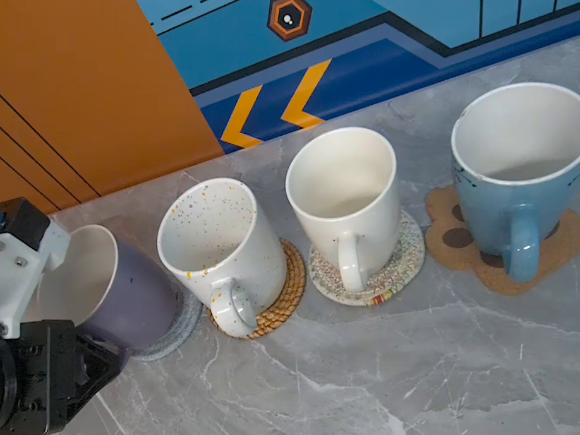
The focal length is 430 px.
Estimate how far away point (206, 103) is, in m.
0.509
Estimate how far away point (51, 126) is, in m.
0.525
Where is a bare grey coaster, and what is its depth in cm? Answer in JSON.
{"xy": [170, 341], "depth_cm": 42.0}
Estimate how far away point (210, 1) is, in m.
0.421
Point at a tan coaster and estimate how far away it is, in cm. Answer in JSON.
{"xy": [452, 249], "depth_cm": 36.4}
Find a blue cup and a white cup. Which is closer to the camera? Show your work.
Blue cup: at (524, 134), depth ≈ 30.4 cm
White cup: at (217, 242), depth ≈ 41.7 cm
Compare the depths: 30.4 < 41.7
Answer: blue cup
